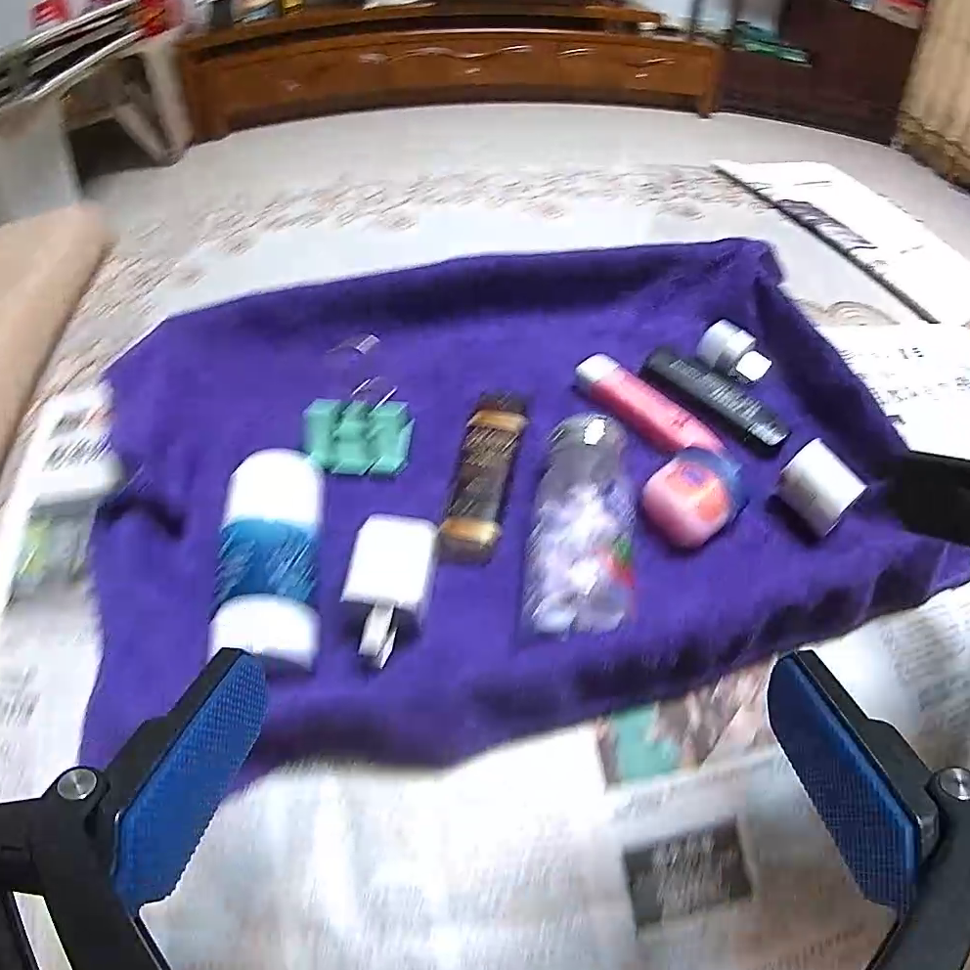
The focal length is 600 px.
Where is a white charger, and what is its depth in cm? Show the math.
Location: (388, 583)
Edges: (369, 664), (403, 516)
Size in the image = √((403 − 369)² + (664 − 516)²) = 152 px
True size ≈ 5.1 cm
Depth = focal length × true size / size in the image = 600 × 5.1 / 152 = 20.1 cm
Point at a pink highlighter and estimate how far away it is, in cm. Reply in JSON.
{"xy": [671, 428], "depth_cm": 25.5}
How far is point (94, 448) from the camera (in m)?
0.253
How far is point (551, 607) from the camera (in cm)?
19.0
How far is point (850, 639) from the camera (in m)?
0.215
